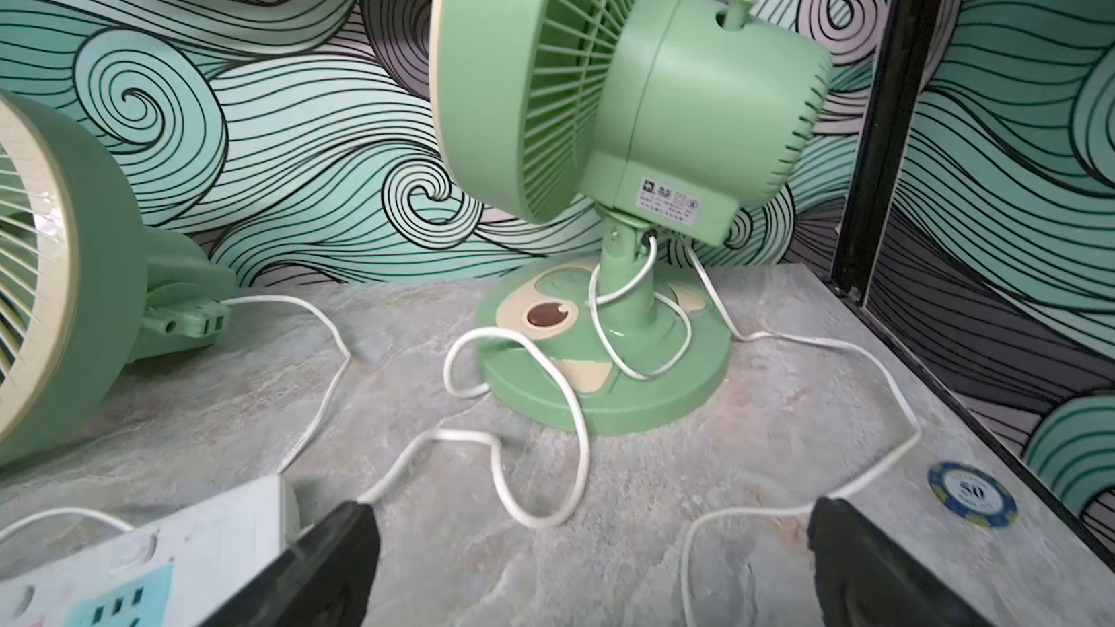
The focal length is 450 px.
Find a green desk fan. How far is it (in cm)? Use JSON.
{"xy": [614, 89], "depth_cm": 25.5}
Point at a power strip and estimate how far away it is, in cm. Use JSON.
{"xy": [98, 610], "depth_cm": 20.1}
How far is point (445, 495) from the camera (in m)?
0.282
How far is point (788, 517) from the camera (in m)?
0.257
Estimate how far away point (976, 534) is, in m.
0.243
